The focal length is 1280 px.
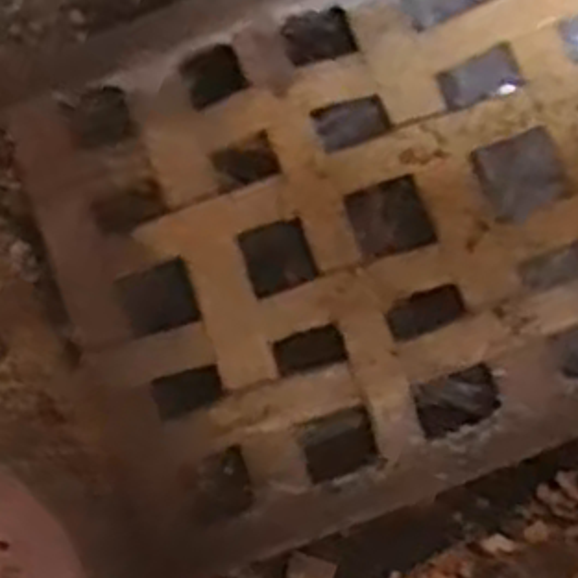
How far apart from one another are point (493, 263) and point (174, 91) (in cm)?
22.0

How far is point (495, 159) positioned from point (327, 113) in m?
0.105

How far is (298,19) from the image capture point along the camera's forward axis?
0.815 metres

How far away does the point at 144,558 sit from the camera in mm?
723

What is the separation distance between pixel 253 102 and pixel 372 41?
0.080 meters

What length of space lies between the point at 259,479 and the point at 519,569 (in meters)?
0.156

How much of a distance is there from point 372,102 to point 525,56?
9.7cm

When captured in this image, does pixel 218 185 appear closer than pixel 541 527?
No

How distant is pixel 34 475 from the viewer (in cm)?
76.3

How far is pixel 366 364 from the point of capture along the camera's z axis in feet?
2.396

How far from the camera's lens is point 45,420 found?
0.768 m

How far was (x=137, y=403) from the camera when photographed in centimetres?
75.3

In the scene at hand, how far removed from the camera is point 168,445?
73.8 cm

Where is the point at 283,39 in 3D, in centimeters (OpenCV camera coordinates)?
(-0.3, -15.5, 82.1)

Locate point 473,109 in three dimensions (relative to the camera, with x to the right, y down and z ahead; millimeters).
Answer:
(110, -106, 762)

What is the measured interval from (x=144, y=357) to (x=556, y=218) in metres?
0.253

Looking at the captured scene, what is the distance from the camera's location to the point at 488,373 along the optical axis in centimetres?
72.0

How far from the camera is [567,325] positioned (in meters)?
0.722

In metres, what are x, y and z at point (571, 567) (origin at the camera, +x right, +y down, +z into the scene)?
(0.159, 0.157, 0.703)

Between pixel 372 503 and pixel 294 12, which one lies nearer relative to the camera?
pixel 372 503

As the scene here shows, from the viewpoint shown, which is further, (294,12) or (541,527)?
(294,12)
